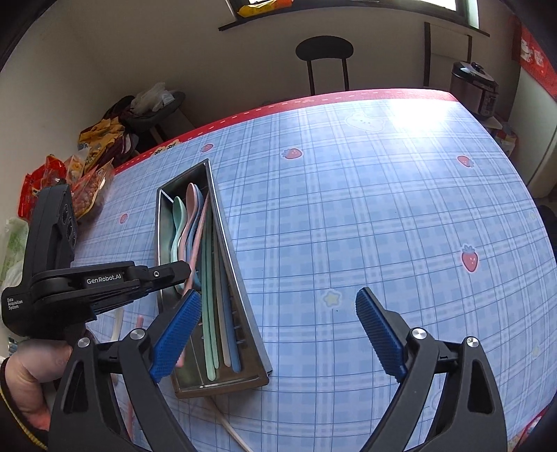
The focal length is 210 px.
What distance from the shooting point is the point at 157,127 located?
925 millimetres

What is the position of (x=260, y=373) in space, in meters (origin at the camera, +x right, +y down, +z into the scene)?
(-0.013, 0.108, 0.137)

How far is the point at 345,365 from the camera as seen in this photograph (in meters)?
0.157

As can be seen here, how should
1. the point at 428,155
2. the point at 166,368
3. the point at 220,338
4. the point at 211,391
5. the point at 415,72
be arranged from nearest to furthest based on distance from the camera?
the point at 166,368, the point at 211,391, the point at 220,338, the point at 428,155, the point at 415,72

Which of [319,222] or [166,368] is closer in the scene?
[166,368]

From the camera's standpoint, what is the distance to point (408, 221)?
0.667 ft

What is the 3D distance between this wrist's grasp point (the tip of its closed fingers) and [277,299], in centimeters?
8.2

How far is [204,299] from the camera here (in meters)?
0.220

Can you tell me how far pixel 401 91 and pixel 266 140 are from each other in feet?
1.034

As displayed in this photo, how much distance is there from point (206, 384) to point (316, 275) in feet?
0.542

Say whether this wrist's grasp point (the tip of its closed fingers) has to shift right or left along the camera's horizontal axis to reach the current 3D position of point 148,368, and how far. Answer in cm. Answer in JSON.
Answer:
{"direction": "left", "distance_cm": 4.8}

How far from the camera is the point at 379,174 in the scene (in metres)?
0.242

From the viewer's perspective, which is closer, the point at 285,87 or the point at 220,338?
the point at 220,338

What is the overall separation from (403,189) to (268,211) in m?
0.168

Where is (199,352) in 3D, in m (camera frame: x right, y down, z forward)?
(-0.084, 0.131, 0.195)

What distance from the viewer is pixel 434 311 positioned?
0.500 feet

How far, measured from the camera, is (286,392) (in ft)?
0.515

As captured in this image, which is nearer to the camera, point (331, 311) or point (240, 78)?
point (331, 311)

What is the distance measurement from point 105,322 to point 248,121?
458 millimetres

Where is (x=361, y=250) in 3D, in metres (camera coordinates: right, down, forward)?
(0.085, 0.019, 0.205)

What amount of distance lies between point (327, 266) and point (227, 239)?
0.105 meters

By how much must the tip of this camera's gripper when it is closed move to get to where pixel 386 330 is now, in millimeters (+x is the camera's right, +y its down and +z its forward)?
(45, 5, -54)

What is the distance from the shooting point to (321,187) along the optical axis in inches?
10.13

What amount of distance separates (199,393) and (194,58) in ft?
4.071

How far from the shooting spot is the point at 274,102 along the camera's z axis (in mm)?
1023

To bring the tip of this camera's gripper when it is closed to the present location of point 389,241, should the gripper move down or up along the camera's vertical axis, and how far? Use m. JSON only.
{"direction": "up", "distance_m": 0.026}

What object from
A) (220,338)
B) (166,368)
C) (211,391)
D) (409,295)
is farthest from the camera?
(220,338)
